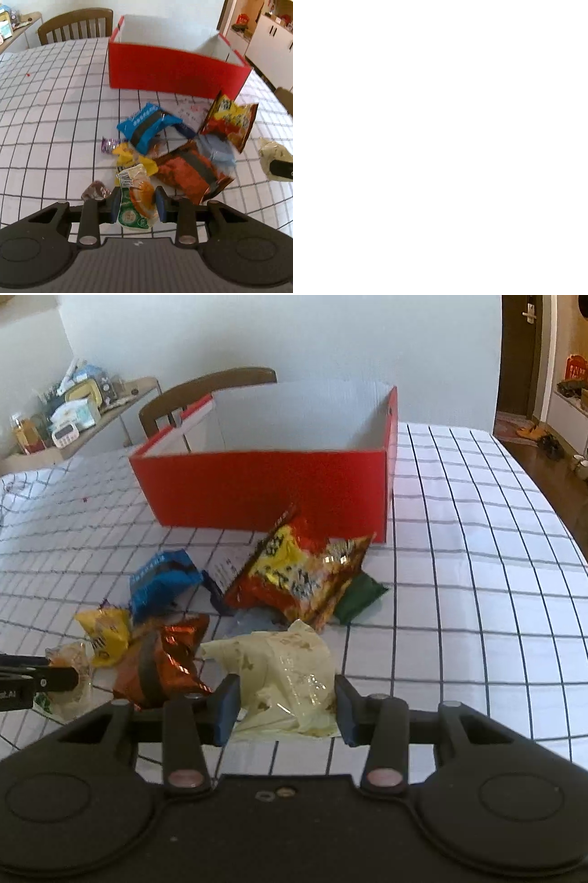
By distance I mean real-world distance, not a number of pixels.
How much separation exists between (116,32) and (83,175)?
0.28 meters

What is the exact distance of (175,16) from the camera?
93.2 cm

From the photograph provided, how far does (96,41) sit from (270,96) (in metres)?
0.60

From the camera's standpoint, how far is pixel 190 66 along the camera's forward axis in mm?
275

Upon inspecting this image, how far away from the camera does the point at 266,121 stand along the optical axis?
1.134ft

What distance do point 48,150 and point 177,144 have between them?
0.21 m

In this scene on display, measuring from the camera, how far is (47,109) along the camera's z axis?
0.937ft

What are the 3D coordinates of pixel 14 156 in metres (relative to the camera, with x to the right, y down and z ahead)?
(-0.226, 0.015, 0.225)

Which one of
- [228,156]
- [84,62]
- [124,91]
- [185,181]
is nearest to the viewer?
[185,181]

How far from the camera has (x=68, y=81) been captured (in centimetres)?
33.5

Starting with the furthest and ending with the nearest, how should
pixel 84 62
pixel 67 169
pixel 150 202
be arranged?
pixel 84 62 > pixel 67 169 > pixel 150 202

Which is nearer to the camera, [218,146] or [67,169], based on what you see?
[67,169]

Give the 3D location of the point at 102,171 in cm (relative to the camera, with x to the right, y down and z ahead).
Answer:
(-6.2, 3.5, 23.5)

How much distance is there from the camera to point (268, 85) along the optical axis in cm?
183.2

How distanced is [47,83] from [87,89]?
0.11 meters

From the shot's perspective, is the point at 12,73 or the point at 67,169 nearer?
the point at 67,169

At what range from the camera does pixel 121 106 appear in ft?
1.00

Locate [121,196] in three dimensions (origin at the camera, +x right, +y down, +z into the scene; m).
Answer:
(-0.020, 0.040, 0.131)

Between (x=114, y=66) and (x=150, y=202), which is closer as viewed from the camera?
(x=150, y=202)

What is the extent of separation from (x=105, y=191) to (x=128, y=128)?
10.3 cm

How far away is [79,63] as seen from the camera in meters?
0.38

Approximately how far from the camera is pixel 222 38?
36.3 cm

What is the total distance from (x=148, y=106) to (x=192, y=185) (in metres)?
0.14
